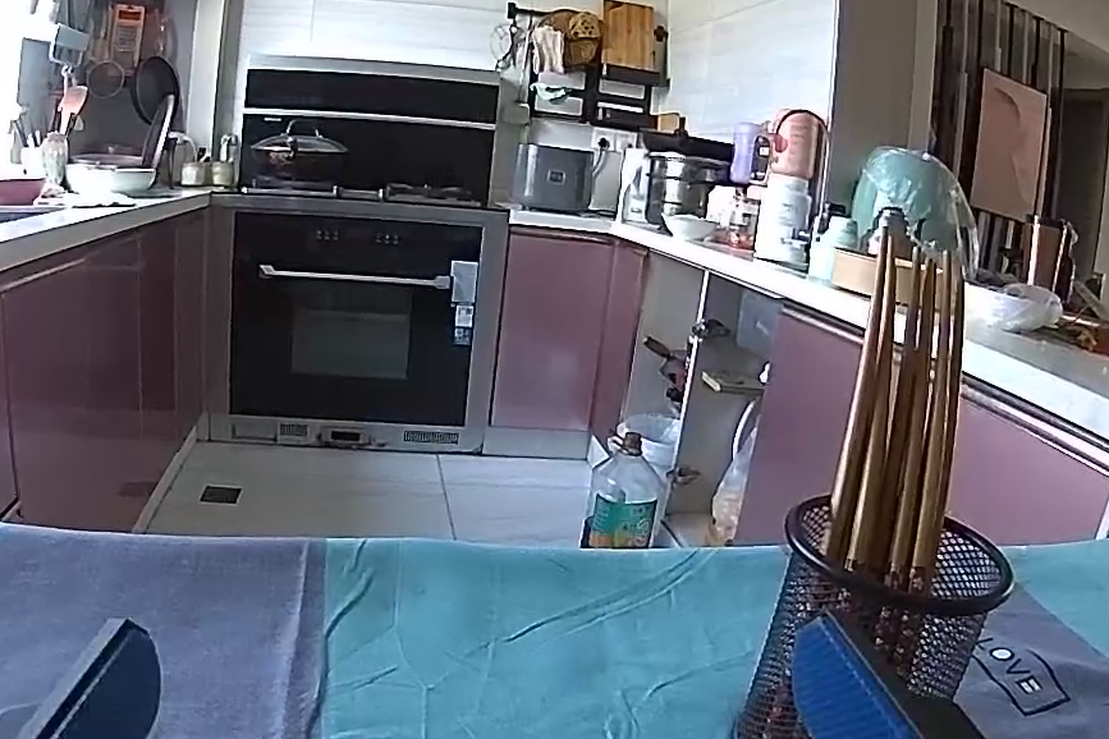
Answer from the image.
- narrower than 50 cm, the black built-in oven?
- No.
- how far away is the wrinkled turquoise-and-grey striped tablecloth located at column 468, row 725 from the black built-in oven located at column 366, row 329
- 214 cm.
